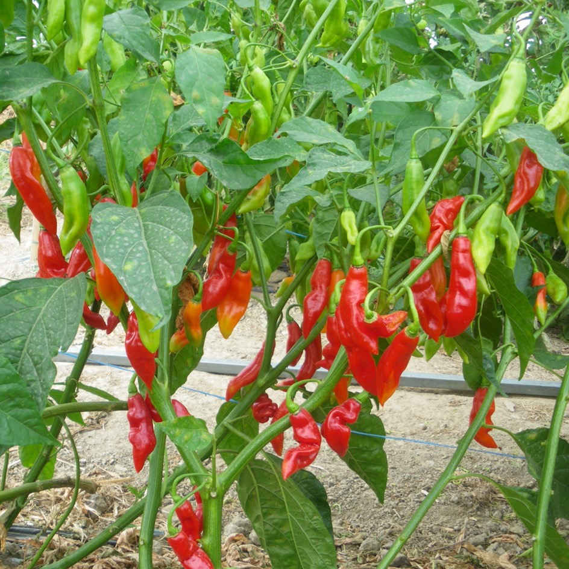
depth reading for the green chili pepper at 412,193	75.2 cm
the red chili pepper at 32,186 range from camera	83.0 cm
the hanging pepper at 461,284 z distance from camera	76.3 cm
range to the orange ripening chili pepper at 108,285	78.8 cm
